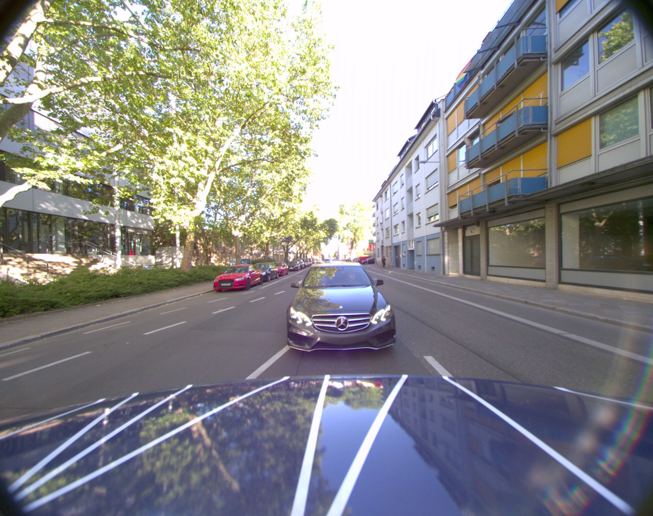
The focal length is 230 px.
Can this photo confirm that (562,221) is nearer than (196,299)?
Yes

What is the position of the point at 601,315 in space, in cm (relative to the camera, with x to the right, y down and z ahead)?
(717, 143, 602)

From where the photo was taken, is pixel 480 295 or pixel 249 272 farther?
pixel 249 272

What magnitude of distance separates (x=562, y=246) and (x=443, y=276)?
8.79 m

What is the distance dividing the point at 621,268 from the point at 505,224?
7.82 metres

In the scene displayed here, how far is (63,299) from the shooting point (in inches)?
309

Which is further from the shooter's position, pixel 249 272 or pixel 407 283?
pixel 407 283

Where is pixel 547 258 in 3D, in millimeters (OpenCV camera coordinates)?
(8807, -81, 9191)

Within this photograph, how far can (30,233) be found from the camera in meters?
17.2

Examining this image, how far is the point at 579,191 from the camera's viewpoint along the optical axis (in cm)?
736

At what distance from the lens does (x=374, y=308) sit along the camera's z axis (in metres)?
3.93

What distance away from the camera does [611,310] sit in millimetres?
6310

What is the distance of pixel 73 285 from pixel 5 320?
118 inches

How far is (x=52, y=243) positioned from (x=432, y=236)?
100ft

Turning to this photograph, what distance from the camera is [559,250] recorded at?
878 cm

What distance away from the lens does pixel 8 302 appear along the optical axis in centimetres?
627

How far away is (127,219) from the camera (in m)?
24.2

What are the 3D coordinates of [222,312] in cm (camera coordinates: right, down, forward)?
(-359, 175, 783)

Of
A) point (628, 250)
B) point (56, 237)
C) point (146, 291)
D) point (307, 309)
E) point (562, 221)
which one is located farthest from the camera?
point (56, 237)

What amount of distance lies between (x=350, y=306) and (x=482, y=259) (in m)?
12.6

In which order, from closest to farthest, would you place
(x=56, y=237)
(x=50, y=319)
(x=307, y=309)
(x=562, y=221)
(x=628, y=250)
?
(x=307, y=309)
(x=50, y=319)
(x=562, y=221)
(x=628, y=250)
(x=56, y=237)

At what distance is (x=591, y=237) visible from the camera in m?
12.7

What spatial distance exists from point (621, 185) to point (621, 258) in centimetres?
986
